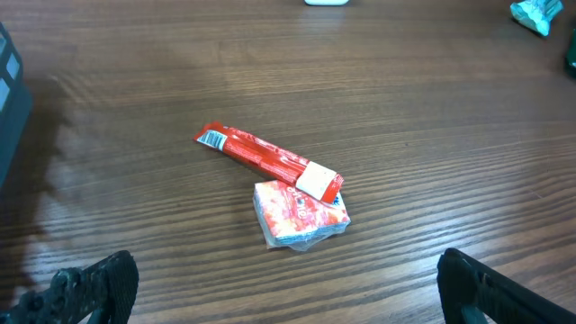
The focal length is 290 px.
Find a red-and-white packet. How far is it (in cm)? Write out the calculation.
Pixel: (302, 174)
Edge pixels: (263, 170), (275, 146)
Size in pixels = sqrt((275 - 263)^2 + (170 - 146)^2) = 27 px
Real size ≈ 2.5 cm
Distance = focal length * real size / size in pixels = 290 * 2.5 / 27 = 26.9 cm
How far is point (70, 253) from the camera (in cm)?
22.1
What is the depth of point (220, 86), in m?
0.340
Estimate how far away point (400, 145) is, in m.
0.340
